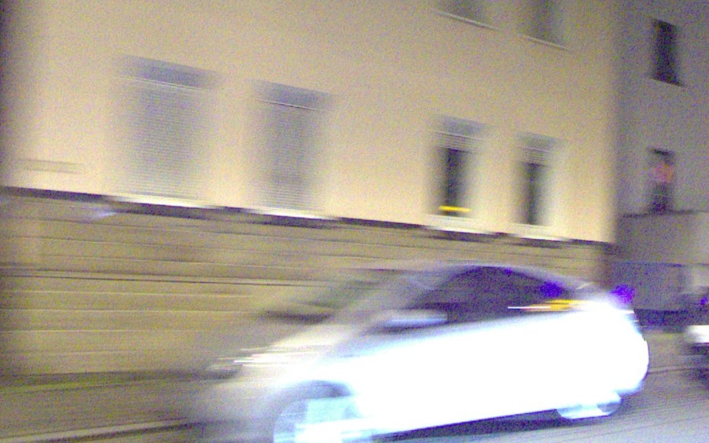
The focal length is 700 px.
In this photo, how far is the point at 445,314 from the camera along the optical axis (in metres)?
6.22

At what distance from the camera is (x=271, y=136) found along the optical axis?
9.34m

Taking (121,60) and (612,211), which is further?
(612,211)

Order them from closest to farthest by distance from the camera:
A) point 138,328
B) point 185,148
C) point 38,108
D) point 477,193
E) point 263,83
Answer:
point 38,108 → point 138,328 → point 185,148 → point 263,83 → point 477,193

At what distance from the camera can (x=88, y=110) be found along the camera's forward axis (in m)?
7.90

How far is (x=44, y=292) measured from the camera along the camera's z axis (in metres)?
7.69

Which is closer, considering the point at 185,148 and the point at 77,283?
the point at 77,283

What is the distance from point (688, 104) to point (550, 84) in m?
7.94

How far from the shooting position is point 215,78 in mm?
8651

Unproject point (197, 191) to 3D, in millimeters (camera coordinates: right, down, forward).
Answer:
(-1944, -348, 8764)

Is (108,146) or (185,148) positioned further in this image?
(185,148)

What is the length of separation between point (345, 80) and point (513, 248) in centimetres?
381

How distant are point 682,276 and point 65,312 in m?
11.3

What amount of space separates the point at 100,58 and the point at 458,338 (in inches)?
204

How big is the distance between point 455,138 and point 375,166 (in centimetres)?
170

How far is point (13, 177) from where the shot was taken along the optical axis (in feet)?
24.6

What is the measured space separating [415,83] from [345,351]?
19.3 ft

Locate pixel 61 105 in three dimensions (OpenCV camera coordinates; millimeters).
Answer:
(-3196, -1214, 7763)

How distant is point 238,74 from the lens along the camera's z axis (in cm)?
882

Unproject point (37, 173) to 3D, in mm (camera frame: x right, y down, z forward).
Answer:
(-3409, -490, 7632)

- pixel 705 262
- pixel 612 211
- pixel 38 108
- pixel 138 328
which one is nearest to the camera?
pixel 38 108

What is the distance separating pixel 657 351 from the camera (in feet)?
34.8

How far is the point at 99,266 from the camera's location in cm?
802
